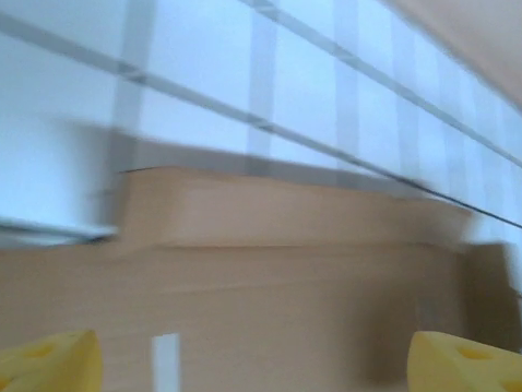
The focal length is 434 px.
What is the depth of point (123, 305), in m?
0.227
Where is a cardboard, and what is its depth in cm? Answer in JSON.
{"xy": [283, 312], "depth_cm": 29.4}
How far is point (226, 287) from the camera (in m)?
0.270
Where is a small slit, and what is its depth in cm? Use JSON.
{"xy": [166, 389], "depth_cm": 23.3}
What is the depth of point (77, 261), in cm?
21.6
